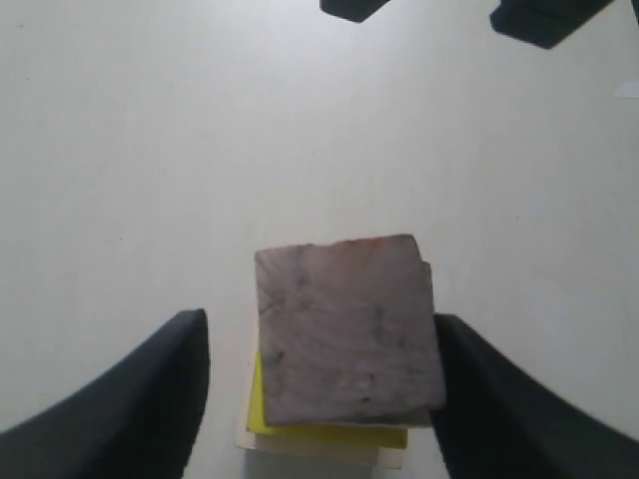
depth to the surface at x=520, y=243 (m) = 0.364
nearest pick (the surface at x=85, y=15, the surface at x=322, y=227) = surface at x=322, y=227
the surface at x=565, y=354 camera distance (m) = 0.335
